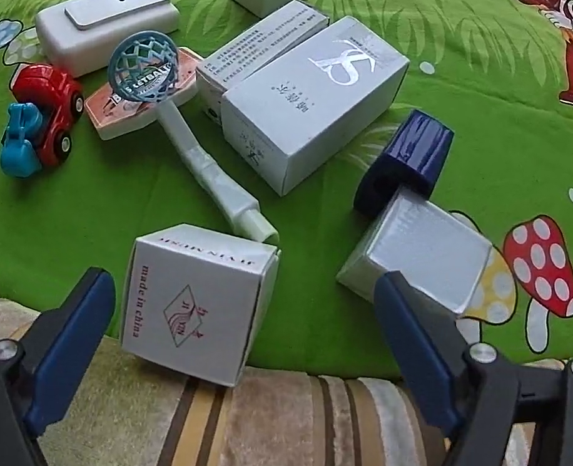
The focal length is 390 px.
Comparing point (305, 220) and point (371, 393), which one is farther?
point (305, 220)

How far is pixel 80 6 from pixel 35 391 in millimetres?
218

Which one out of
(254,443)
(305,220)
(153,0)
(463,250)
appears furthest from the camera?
(153,0)

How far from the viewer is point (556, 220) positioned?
0.181 meters

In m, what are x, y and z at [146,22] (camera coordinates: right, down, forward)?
(-0.081, -0.121, 0.189)

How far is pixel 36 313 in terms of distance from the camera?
142 mm

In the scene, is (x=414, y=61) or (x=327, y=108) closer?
(x=327, y=108)

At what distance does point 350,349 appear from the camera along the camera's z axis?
155 millimetres

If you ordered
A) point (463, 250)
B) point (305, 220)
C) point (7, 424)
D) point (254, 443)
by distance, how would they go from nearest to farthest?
point (7, 424), point (254, 443), point (463, 250), point (305, 220)

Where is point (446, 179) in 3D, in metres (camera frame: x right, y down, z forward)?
(0.082, -0.025, 0.184)

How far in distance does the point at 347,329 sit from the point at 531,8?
1.041 ft

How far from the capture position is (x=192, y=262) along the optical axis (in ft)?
0.358

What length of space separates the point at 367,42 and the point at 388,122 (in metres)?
0.045

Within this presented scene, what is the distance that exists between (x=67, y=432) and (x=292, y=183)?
0.132 metres

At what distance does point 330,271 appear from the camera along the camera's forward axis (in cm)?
16.6

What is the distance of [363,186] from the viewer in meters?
0.156

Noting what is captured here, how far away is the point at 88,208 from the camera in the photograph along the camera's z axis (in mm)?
166

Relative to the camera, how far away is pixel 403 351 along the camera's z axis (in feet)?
0.316

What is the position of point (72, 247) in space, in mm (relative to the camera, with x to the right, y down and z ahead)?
(-97, 10, 158)

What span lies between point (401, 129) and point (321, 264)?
6.5 cm

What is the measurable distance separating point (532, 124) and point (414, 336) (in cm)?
19.0

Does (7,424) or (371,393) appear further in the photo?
(371,393)

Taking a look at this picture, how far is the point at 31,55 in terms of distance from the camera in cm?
19.1
